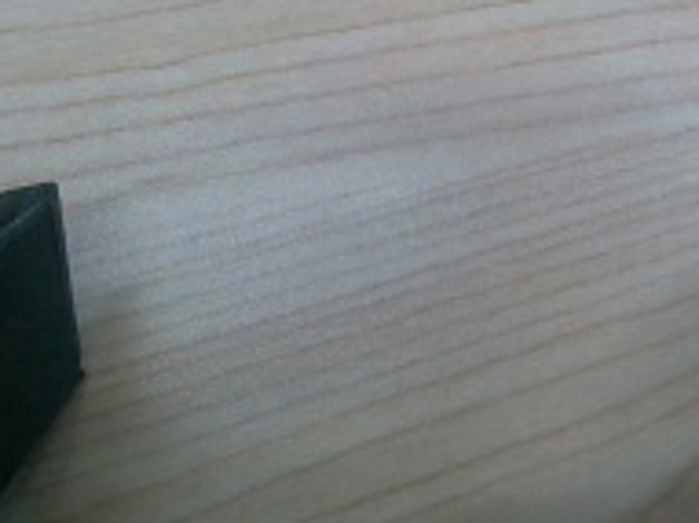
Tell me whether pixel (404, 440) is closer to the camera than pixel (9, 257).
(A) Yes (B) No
(B)
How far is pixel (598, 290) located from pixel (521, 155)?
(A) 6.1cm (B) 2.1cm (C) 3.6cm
(B)
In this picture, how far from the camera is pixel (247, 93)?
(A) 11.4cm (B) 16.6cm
(A)
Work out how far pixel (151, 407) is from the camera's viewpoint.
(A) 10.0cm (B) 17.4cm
(A)
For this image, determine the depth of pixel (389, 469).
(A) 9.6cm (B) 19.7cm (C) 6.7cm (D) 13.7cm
(A)
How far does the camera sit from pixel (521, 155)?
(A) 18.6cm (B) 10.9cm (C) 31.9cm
(B)
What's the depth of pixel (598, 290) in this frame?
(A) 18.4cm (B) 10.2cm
(B)
